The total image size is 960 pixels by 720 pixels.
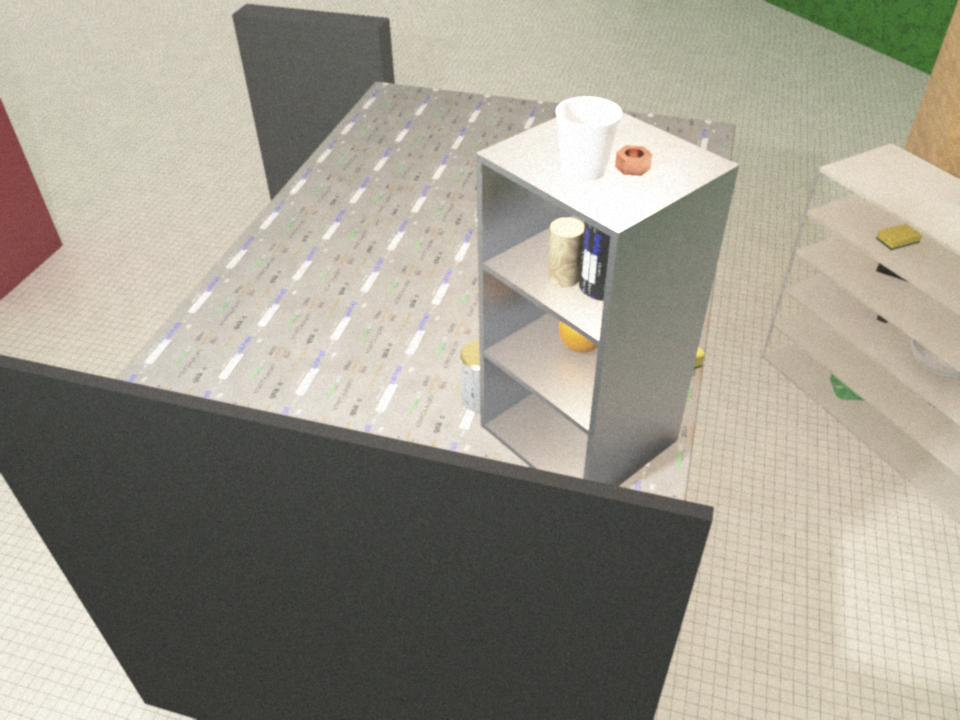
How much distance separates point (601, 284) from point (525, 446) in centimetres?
37.9

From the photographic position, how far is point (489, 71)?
13.816ft

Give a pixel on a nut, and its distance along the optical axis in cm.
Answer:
(633, 160), 100.5 cm

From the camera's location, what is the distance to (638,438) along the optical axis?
49.85 inches

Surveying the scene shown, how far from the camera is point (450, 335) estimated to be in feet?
5.19

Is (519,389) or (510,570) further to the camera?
(519,389)

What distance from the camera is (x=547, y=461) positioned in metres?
1.34

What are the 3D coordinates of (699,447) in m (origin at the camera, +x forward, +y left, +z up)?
(2.352, -0.621, -0.247)

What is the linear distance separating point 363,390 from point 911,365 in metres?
1.52

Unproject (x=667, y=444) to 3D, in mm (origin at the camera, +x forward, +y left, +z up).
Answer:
(1360, -306, -138)

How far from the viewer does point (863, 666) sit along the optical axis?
187.0 centimetres

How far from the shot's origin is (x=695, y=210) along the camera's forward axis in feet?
3.34

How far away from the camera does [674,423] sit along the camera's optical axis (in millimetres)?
1333

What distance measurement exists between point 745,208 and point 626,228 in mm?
2520

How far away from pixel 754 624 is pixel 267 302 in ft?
4.35

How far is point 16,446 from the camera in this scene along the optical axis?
1.22m

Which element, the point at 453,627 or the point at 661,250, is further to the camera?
the point at 453,627

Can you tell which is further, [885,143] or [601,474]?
[885,143]
